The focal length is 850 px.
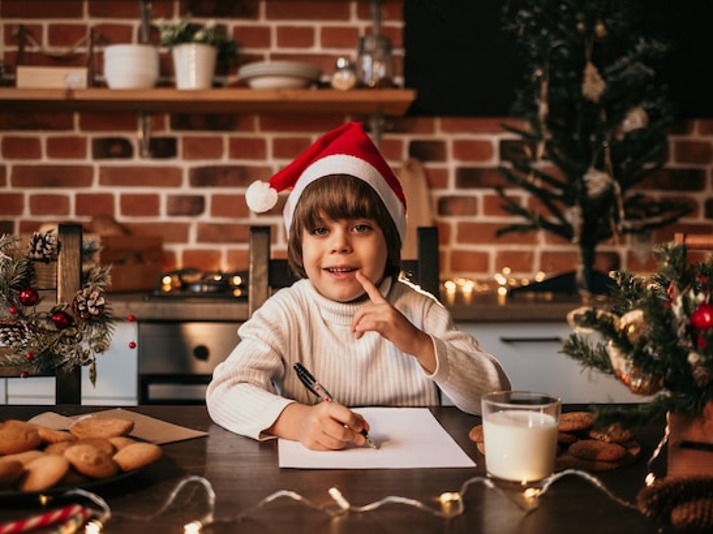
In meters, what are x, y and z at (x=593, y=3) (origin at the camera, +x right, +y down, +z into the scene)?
(0.62, -0.69, 2.21)

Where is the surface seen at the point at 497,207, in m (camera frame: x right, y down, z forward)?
(0.43, -0.18, 2.61)

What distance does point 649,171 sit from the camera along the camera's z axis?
7.51 ft

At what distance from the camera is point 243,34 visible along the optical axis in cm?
258

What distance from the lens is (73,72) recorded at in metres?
2.46

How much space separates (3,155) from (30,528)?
214cm

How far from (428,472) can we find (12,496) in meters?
0.41

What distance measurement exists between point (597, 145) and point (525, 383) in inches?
25.8

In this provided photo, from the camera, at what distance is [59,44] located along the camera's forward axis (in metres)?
2.57

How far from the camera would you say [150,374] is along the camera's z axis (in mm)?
2053

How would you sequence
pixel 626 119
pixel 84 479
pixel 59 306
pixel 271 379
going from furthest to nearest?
pixel 626 119 → pixel 271 379 → pixel 59 306 → pixel 84 479

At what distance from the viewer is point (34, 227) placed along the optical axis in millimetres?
2585

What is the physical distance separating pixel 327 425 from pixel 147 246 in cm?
151

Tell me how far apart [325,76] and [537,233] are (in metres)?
0.81

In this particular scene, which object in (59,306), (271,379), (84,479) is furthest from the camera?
(271,379)

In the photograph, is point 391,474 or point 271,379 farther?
point 271,379

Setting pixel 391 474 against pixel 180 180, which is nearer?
pixel 391 474

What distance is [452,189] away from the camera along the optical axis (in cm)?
261

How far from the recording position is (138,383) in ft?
6.74

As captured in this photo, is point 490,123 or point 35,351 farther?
point 490,123

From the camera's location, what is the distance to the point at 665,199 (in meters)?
2.56

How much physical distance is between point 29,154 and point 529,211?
1.52 metres

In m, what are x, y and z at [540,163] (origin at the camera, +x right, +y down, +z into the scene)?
(0.55, -0.31, 2.58)
